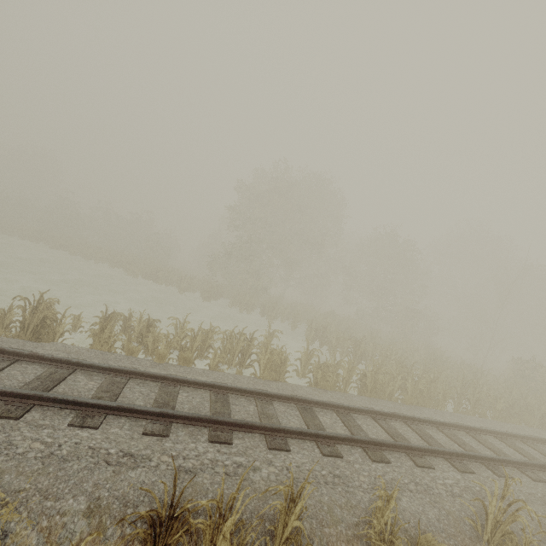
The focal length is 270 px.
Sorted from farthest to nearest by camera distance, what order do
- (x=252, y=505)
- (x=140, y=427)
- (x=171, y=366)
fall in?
(x=171, y=366) > (x=140, y=427) > (x=252, y=505)

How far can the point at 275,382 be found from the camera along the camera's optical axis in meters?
9.37

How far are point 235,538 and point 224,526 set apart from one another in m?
1.00

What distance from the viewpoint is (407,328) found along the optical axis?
2478 centimetres

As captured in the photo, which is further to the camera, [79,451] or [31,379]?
[31,379]

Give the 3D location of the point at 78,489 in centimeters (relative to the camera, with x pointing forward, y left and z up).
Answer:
(385, 275, -305)

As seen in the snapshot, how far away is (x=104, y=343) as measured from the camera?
860 centimetres

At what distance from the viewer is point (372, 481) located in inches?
219

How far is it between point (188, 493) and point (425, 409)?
32.4ft

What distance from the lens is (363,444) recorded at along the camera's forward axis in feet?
21.4

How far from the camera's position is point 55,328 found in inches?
337

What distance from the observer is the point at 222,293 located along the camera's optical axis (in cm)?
2569

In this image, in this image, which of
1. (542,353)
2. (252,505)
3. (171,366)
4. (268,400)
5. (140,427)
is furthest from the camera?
(542,353)

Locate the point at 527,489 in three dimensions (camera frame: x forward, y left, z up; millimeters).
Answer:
(6750, -6296, -5347)

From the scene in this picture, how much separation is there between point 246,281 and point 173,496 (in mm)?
23770

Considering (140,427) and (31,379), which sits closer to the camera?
(140,427)

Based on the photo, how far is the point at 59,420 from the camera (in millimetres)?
4812

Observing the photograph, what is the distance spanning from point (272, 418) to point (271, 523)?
247 cm

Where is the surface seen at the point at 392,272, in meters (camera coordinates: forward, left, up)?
(27.70, -12.08, 0.04)

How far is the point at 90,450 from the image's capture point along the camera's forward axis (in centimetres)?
446

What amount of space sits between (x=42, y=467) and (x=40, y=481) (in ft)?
0.91

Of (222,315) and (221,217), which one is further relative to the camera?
(221,217)

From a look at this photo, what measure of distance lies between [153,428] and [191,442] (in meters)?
0.77
